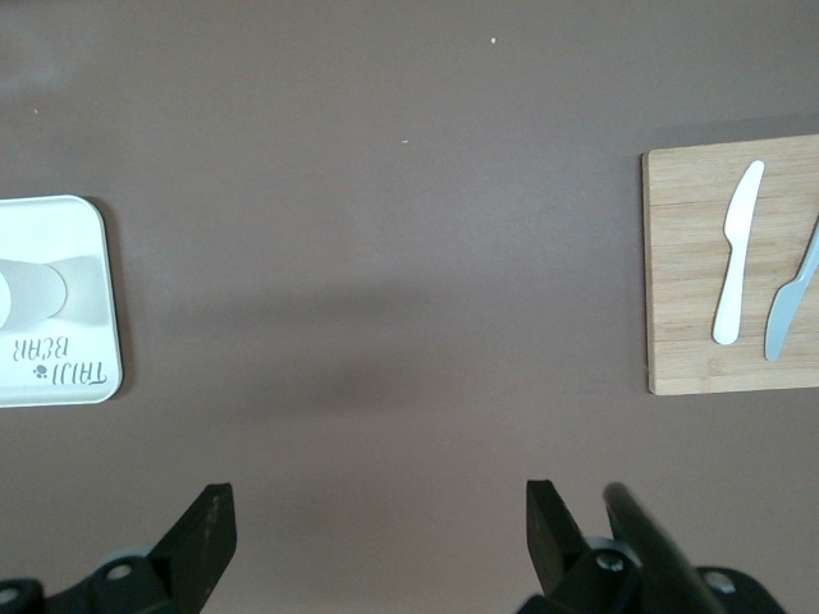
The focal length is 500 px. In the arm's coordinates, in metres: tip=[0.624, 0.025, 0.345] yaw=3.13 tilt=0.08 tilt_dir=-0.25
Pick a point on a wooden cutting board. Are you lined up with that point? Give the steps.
Wooden cutting board: at (689, 182)
Where the gripper would land: (425, 334)
Offset right in the picture ≈ 0.248 m
Offset up in the picture ≈ 0.148 m
Picture right, in the arm's axes = (cos(yaw), sin(yaw)) = (cos(3.13), sin(3.13)) = (-1.000, 0.012)
Picture up, in the arm's axes = (-sin(yaw), cos(yaw)) = (-0.012, -1.000)
Move = offset right * picture right + offset up * picture up = 0.248 * (-1.000, 0.012) + 0.148 * (-0.012, -1.000) = (-0.250, -0.145) m
Target = tip + move = (0.624, 0.025) + (-0.250, -0.145) = (0.374, -0.120) m
Length of the move = sqrt((-0.250)^2 + (-0.145)^2) = 0.289 m
Lined up (within 0.02 m)? 0.289 >= 0.02, so no
